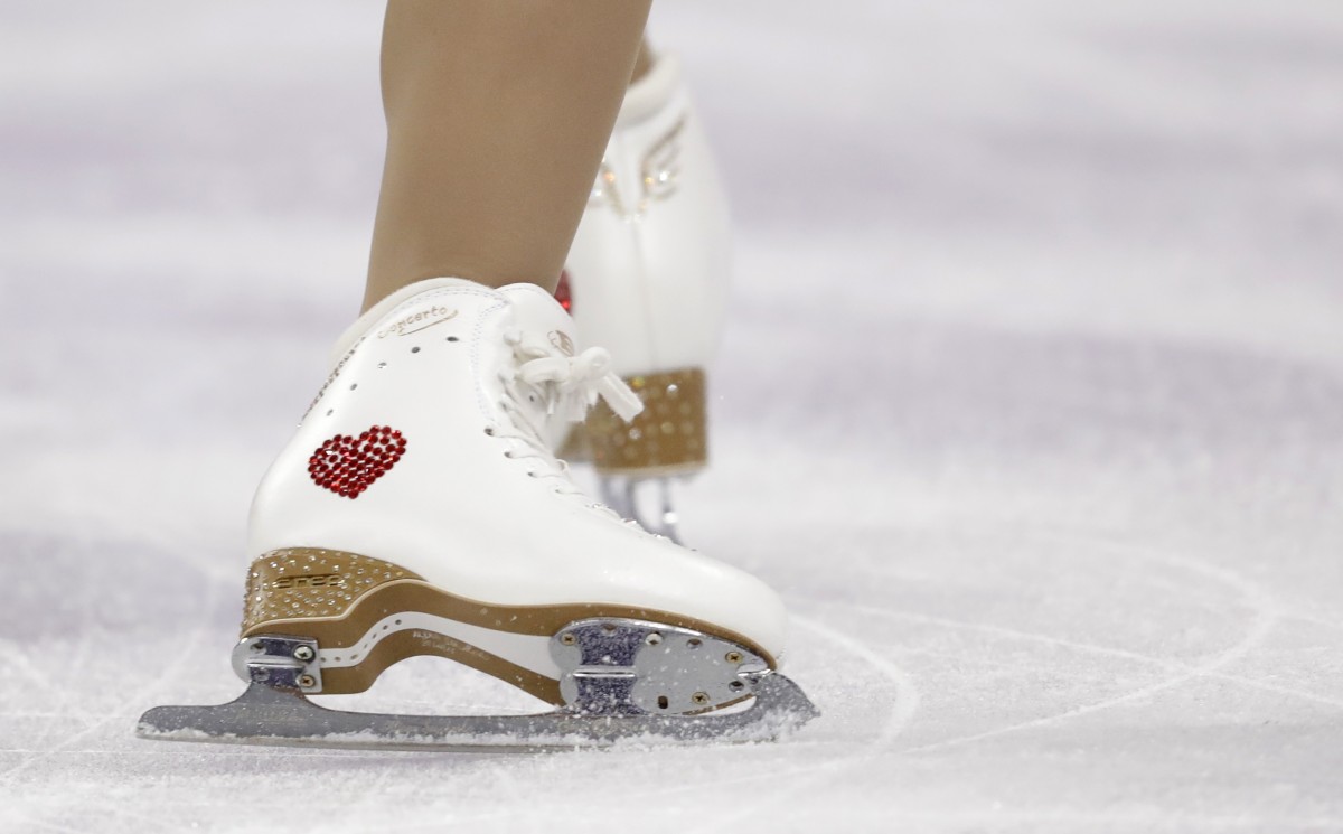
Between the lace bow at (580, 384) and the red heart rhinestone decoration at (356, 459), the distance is 11.8 cm.
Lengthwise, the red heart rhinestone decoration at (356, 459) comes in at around 4.2 cm.
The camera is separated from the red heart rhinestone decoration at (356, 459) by 105.5 cm.
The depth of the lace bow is 112.2 cm.
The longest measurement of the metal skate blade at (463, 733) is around 27.3 cm.
